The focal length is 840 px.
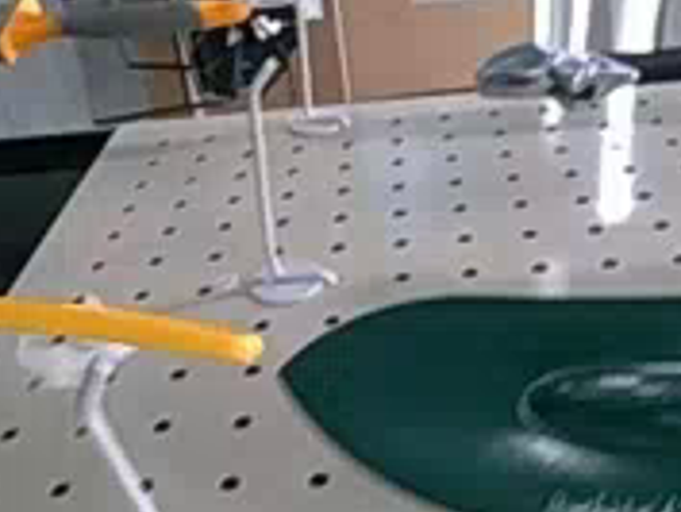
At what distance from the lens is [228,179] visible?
0.473m

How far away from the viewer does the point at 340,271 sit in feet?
1.237

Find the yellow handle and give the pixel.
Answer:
[71, 317]

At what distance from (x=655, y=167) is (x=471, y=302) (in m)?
0.287

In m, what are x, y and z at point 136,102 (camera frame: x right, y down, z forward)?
(-0.966, -0.725, 3.977)

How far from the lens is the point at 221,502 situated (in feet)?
0.866

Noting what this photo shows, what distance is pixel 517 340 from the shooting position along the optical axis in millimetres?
174

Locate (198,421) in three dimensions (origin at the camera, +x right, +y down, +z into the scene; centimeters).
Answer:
(-5.2, 6.0, 30.0)

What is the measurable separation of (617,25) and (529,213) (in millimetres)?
4096

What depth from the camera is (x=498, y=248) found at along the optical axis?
14.96 inches

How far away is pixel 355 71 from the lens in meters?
3.666

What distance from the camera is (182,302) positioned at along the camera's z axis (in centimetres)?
37.0

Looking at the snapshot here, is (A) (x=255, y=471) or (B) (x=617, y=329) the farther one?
(A) (x=255, y=471)

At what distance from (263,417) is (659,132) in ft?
0.958

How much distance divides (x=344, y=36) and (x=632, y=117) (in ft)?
10.539

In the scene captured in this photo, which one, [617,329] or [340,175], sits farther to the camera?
[340,175]

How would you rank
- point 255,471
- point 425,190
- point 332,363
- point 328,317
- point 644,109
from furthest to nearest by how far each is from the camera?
point 644,109
point 425,190
point 328,317
point 255,471
point 332,363

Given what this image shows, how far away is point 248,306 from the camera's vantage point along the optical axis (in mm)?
362
